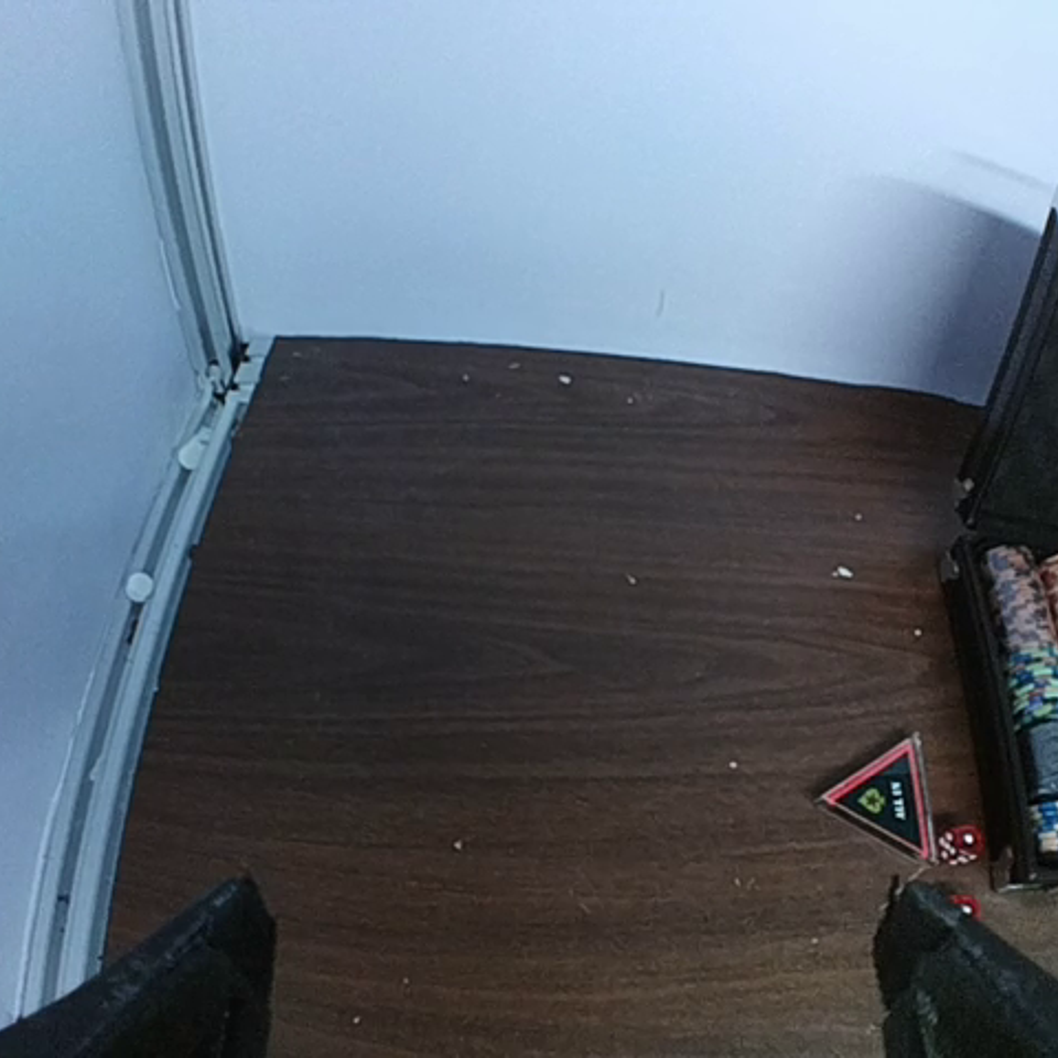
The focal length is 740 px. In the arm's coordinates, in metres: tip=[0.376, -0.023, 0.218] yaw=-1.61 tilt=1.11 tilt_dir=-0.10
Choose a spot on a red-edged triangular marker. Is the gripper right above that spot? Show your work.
Red-edged triangular marker: at (884, 799)
Where the gripper would land: (509, 1012)
Gap right in the picture: about 0.174 m
Gap up in the picture: about 0.094 m
Picture right, in the arm's axes = (cos(yaw), sin(yaw)) = (cos(-1.61), sin(-1.61)) = (-0.039, -0.999)
Picture up, in the arm's axes = (-sin(yaw), cos(yaw)) = (0.999, -0.039)
Move = gap right * picture right + gap up * picture up = 0.174 * (-0.039, -0.999) + 0.094 * (0.999, -0.039) = (0.087, -0.177) m
Target = tip + move = (0.376, -0.023) + (0.087, -0.177) = (0.463, -0.200) m
Length of the move = sqrt(0.087^2 + (-0.177)^2) = 0.197 m
Lined up (within 0.02 m)? 0.197 >= 0.02, so no
